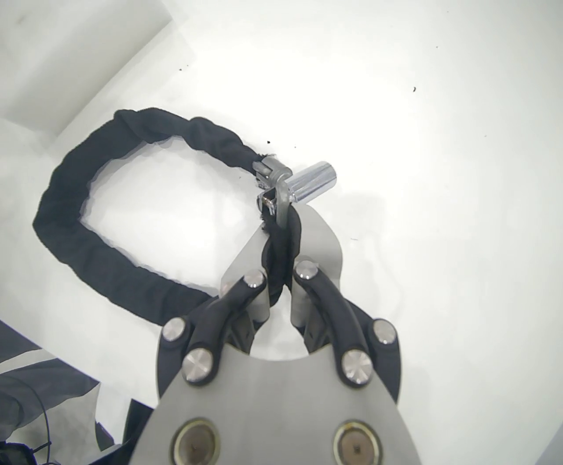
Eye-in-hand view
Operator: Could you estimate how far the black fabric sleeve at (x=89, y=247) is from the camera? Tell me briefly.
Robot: Roughly 17.7 cm.
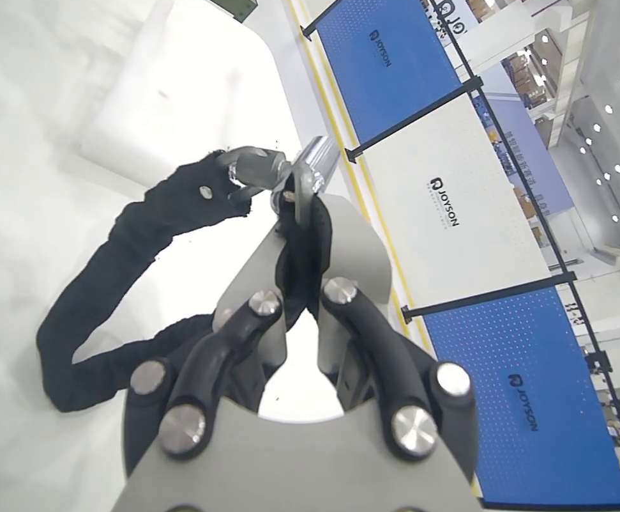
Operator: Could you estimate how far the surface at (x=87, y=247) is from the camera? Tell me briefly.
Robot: Roughly 25.9 cm.
